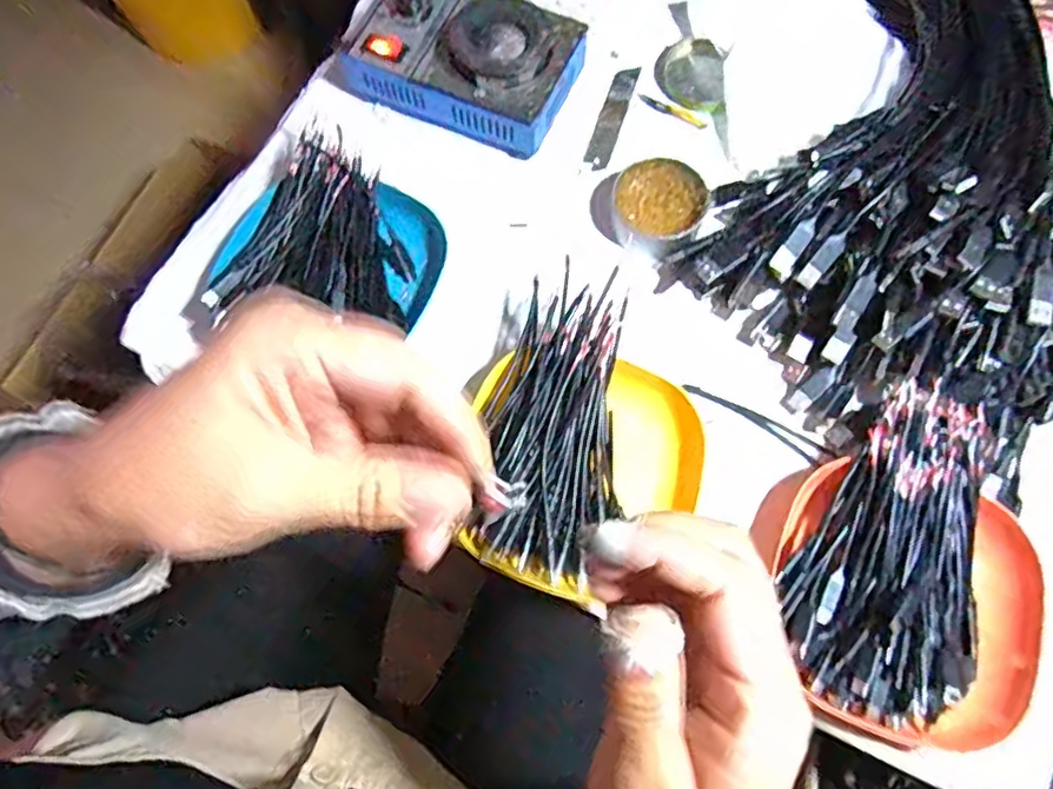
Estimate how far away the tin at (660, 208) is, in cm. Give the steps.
Opposite edges: (660, 157), (660, 259)
Physical span ≈ 7.0 cm
Span in pixels = 259 − 157 = 102 px
Focal length ≈ 670 px
Distance from the camera = focal length × physical span ÷ span in pixels = 670 × 7.0 ÷ 102 = 46.0 cm
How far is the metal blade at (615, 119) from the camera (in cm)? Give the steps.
Opposite edges: (628, 69), (592, 170)
Physical span ≈ 8.0 cm
Span in pixels = √((628 − 592)² + (170 − 69)²) = 107 px
Distance from the camera = focal length × physical span ÷ span in pixels = 670 × 8.0 ÷ 107 = 50.1 cm
